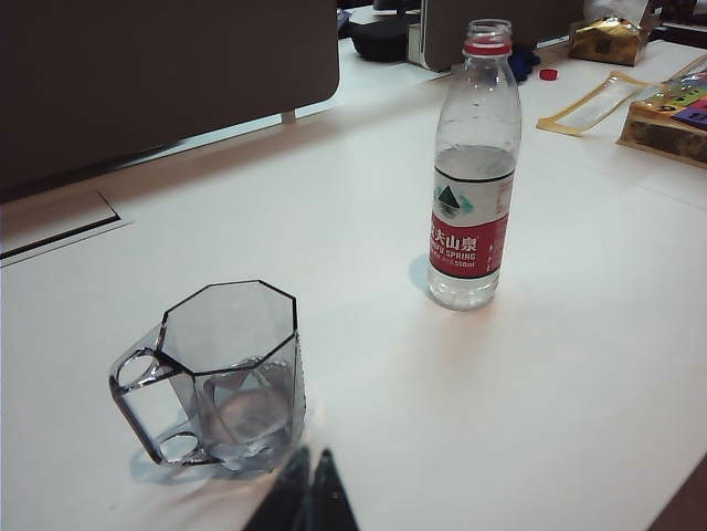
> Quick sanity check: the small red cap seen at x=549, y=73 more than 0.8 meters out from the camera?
Yes.
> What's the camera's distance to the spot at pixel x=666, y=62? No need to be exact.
1.07 meters.
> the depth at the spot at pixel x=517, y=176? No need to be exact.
0.65 meters.
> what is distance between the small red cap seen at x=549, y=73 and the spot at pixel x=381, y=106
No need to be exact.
0.36 meters.
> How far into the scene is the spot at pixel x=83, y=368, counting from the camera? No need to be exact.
0.40 meters.
